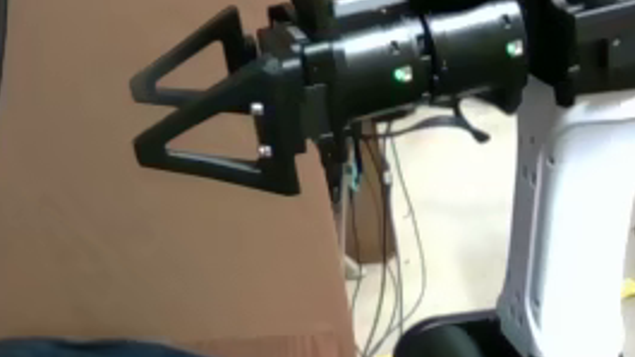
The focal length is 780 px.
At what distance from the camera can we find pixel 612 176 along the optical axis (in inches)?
19.02

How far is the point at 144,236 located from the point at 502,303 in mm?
622

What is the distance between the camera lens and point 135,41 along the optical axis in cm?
92.7

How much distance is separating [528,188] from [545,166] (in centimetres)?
2.3

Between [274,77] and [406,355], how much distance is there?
274 mm

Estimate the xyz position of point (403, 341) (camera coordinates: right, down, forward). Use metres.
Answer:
(0.057, 0.113, 0.566)

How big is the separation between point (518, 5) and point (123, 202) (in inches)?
28.45

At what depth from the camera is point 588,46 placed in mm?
415

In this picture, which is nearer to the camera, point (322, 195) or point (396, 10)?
point (396, 10)

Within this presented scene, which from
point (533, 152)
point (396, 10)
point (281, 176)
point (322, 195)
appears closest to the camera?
point (281, 176)

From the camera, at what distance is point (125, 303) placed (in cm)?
111.2

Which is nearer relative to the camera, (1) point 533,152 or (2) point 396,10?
(2) point 396,10

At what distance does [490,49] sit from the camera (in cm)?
41.8

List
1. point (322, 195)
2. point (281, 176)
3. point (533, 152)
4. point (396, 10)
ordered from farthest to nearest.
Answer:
point (322, 195), point (533, 152), point (396, 10), point (281, 176)

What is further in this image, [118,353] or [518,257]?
[118,353]

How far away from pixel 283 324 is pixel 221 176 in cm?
75.5

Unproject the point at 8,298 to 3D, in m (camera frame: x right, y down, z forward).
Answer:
(-0.467, 0.183, 1.124)

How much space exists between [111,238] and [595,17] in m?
0.793

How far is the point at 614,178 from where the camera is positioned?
484 mm

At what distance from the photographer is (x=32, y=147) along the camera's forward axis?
1.006 meters

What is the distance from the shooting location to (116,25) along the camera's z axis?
3.014 ft

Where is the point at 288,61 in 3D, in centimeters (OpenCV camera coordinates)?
(-1.4, -5.4, 36.3)

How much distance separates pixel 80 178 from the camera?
102.2 centimetres
